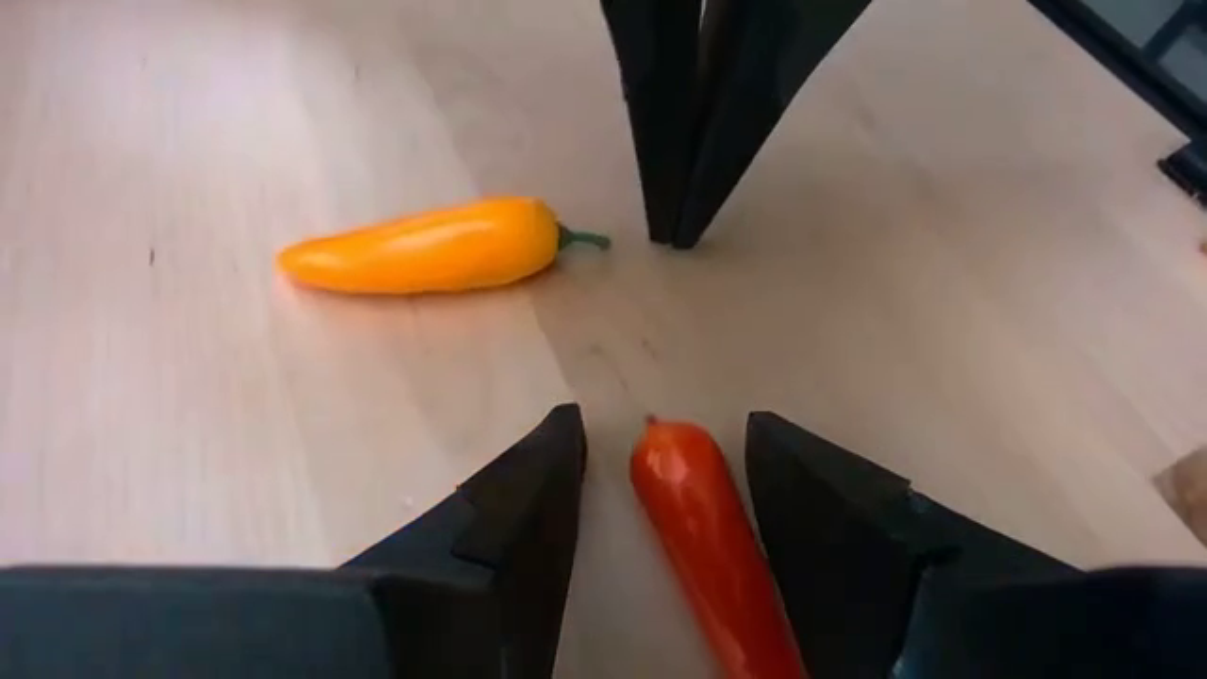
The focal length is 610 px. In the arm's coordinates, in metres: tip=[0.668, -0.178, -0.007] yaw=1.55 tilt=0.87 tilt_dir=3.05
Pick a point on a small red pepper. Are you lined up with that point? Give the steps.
Small red pepper: at (708, 549)
Spot straight below the gripper: (664, 452)
Error right in the picture ≈ 0.004 m
Error up in the picture ≈ -0.018 m
Picture right, in the arm's axes = (cos(yaw), sin(yaw)) = (cos(1.55), sin(1.55)) = (0.021, 1.000)
Picture up, in the arm's axes = (-sin(yaw), cos(yaw)) = (-1.000, 0.021)
Move = error right · picture right + error up · picture up = 0.004 · (0.021, 1.000) + (-0.018) · (-1.000, 0.021) = (0.018, 0.004) m
Target = tip + move = (0.668, -0.178) + (0.018, 0.004) = (0.686, -0.174) m
Length of the move = √(0.018² + 0.004²) = 0.018 m
Lined up (within 0.02 m)? 0.018 < 0.02, so yes
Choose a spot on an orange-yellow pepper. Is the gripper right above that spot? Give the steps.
Orange-yellow pepper: at (425, 248)
Spot straight below the gripper: (664, 452)
Error right in the picture ≈ -0.046 m
Error up in the picture ≈ 0.034 m
Picture right, in the arm's axes = (cos(yaw), sin(yaw)) = (cos(1.55), sin(1.55)) = (0.021, 1.000)
Picture up, in the arm's axes = (-sin(yaw), cos(yaw)) = (-1.000, 0.021)
Move = error right · picture right + error up · picture up = -0.046 · (0.021, 1.000) + 0.034 · (-1.000, 0.021) = (-0.035, -0.045) m
Target = tip + move = (0.668, -0.178) + (-0.035, -0.045) = (0.633, -0.223) m
Length of the move = √((-0.035)² + (-0.045)²) = 0.057 m
Lined up (within 0.02 m)? 0.057 ≥ 0.02, so no
